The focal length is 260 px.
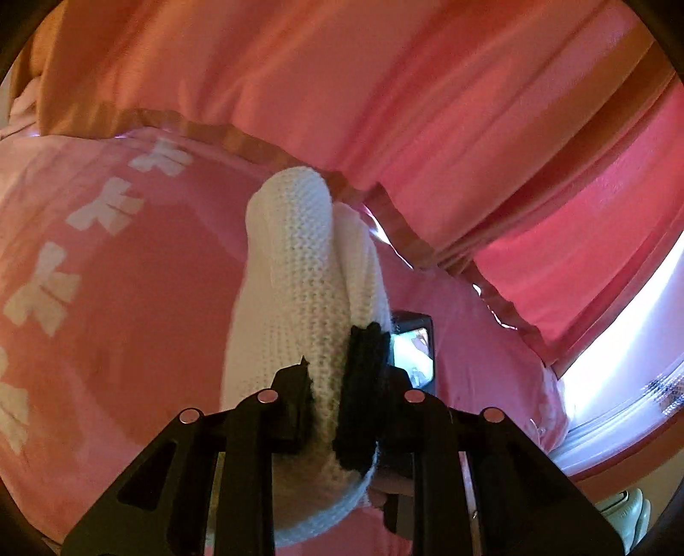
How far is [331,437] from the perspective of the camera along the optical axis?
7.2 centimetres

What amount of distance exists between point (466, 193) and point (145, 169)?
552 mm

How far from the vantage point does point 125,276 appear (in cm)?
21.1

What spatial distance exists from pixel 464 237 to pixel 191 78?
1.951 ft

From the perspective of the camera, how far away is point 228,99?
0.311 meters

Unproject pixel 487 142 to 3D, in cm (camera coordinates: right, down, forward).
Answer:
(25.0, -22.6, 35.4)

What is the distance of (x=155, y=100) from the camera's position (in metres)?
0.259

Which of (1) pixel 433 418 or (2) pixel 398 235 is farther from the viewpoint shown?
(2) pixel 398 235

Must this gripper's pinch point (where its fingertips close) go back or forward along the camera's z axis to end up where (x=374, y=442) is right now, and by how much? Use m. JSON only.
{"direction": "back", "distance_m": 0.062}

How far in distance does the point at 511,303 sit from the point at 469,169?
50.0cm

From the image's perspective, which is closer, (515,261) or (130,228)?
(130,228)

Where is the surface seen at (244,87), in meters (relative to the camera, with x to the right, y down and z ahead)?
(-0.142, -0.278, 0.298)

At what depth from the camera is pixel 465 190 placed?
0.428 meters

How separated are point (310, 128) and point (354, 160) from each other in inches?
4.06

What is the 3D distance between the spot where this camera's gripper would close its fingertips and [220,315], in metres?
0.188

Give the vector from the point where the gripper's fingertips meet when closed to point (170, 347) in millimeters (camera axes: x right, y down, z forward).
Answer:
(-165, 36, 79)

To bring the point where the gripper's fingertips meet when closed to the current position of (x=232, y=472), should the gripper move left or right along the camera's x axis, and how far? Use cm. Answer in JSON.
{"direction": "left", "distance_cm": 2.5}

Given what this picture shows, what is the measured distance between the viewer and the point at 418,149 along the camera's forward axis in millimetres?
405

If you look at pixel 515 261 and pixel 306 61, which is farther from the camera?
pixel 515 261

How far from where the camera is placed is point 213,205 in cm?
34.3

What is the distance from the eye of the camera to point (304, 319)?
0.308ft

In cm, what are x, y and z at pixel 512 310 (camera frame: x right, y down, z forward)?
(54.6, 11.3, 69.9)

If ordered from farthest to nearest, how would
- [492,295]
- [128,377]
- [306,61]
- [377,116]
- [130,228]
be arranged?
1. [492,295]
2. [377,116]
3. [306,61]
4. [130,228]
5. [128,377]

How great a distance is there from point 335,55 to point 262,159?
0.226 m

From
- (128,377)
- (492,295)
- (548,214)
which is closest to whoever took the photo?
(128,377)

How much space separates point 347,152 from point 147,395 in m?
0.454

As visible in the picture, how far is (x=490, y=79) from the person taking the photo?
262 millimetres
